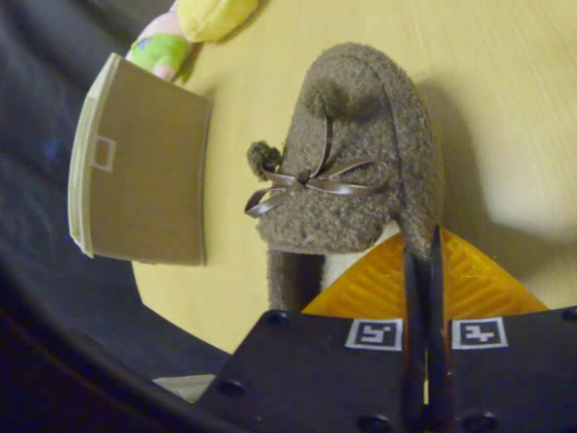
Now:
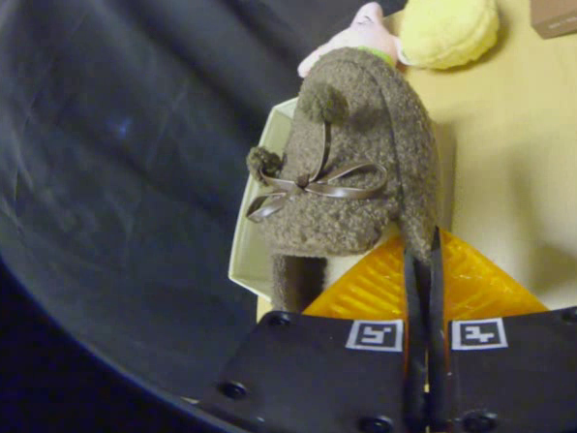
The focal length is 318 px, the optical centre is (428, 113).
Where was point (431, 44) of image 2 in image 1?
[189, 19]
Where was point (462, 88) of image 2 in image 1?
[223, 56]
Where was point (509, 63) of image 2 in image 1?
[262, 24]
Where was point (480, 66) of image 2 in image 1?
[243, 31]
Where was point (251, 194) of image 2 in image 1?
[81, 168]
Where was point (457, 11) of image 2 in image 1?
out of view
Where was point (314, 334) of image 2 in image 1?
on the gripper
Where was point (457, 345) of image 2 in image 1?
on the gripper
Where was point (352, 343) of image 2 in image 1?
on the gripper
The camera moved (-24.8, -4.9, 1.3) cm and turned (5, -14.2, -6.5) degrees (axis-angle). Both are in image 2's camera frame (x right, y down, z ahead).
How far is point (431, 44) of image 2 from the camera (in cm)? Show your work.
In image 1: (189, 19)
Lens distortion: too large to triangulate
Depth ≈ 44.4 cm
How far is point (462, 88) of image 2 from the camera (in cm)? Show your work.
In image 1: (223, 56)
Lens distortion: too large to triangulate
Depth ≈ 47.9 cm
